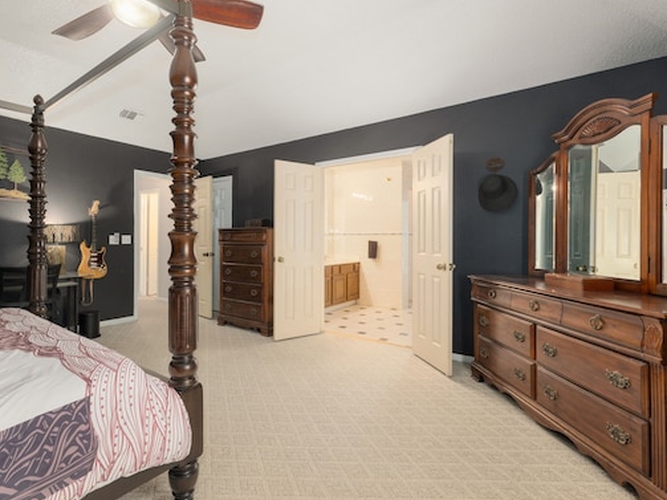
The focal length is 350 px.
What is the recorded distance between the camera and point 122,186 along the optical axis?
16.3 feet

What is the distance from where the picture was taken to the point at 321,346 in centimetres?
414

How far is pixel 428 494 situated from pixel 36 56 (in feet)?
16.5

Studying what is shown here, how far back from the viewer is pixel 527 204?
10.9ft

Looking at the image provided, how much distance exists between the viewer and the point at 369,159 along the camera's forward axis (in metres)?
4.35

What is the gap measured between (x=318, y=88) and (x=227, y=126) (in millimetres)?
1782

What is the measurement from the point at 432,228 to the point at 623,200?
1.44 m

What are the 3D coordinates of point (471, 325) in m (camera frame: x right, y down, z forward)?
(1.39, 0.76, 3.63)

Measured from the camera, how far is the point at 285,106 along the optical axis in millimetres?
4331

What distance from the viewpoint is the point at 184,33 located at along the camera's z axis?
1454mm

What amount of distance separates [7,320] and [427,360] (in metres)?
3.37

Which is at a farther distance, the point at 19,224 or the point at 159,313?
the point at 159,313

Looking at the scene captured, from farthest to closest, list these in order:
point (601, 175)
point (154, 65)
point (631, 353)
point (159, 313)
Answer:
1. point (159, 313)
2. point (154, 65)
3. point (601, 175)
4. point (631, 353)

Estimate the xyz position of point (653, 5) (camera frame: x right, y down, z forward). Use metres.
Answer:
(2.04, -1.57, 2.28)

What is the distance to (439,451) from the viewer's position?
7.10 ft

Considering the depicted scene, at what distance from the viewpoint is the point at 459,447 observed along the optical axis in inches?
87.2

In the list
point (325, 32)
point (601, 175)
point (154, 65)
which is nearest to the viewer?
point (601, 175)

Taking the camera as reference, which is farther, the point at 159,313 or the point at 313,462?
the point at 159,313

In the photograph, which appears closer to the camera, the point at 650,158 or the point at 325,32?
the point at 650,158

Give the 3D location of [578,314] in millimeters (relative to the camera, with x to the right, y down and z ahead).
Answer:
(1425, 375, 2116)

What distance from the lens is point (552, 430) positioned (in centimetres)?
239

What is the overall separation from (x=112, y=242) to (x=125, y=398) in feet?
14.6

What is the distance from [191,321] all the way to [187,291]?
0.14m
